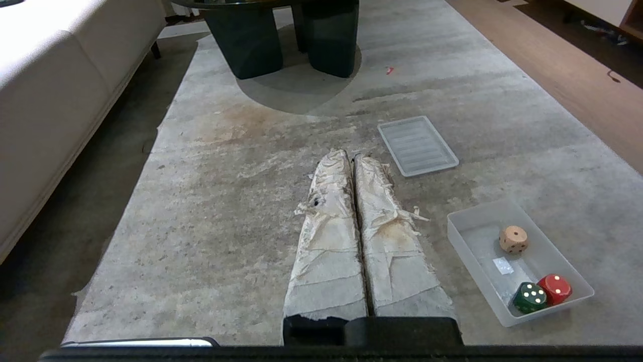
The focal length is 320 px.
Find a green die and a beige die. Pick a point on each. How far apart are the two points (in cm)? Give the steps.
Green die: pixel (530, 296), depth ~ 64.9 cm
Beige die: pixel (513, 240), depth ~ 74.3 cm
Gap in the image plane ~ 10.1 cm
Depth gap = 74.3 - 64.9 = 9.4 cm
Straight-line distance = sqrt(gap in the image plane**2 + depth gap**2) = sqrt(10.1**2 + 9.4**2) = 13.8 cm
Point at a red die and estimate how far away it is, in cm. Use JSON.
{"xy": [554, 288], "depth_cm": 65.5}
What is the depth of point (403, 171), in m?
1.00
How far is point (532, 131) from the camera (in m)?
1.06
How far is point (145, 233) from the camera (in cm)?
95.7
